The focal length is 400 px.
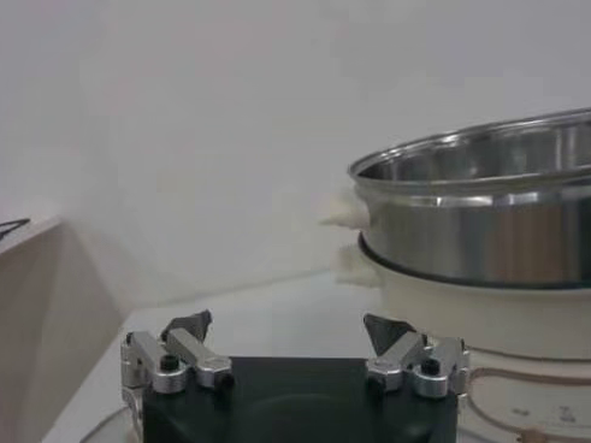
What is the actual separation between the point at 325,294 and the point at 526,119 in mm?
355

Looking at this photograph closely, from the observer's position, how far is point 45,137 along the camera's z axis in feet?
2.075

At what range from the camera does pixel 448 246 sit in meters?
0.269

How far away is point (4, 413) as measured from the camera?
76.2cm

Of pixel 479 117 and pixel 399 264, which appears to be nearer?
pixel 399 264

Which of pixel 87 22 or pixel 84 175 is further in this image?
pixel 84 175

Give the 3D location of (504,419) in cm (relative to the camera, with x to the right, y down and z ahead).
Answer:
(14.6, 13.8, 28.1)

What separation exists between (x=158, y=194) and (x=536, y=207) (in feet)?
1.878

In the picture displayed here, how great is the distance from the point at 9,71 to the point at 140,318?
0.457 metres

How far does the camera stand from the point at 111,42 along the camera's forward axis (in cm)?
60.5

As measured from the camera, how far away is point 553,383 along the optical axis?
261 millimetres

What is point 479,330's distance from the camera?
277 millimetres

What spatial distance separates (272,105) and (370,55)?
0.562ft

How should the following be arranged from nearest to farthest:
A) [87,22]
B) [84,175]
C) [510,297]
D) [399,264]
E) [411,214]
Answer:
1. [510,297]
2. [411,214]
3. [399,264]
4. [87,22]
5. [84,175]

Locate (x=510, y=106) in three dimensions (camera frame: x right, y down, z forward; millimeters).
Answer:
(342, -183, 647)

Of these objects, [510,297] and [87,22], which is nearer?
[510,297]

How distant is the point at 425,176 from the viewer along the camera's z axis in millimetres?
464

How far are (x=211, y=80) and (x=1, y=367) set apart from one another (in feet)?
2.239

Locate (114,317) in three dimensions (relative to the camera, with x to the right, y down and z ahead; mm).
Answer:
(-338, 179, 720)

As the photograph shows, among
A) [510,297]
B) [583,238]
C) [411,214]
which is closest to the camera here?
[583,238]

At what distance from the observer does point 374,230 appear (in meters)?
0.329

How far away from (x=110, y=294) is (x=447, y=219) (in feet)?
2.099

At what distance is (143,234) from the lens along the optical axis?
682 mm
